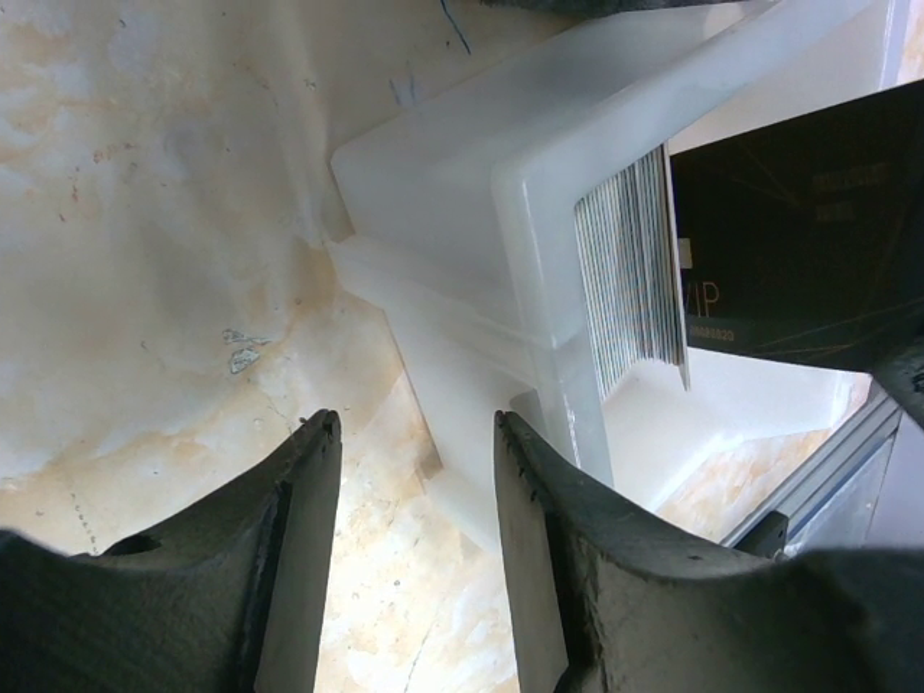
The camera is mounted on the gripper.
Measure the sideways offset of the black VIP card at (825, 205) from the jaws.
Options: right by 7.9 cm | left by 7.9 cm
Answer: right by 7.9 cm
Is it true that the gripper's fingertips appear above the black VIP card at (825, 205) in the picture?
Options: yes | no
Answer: no
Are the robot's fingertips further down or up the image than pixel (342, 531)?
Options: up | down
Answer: up
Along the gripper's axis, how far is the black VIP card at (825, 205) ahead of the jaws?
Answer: 1.7 cm.
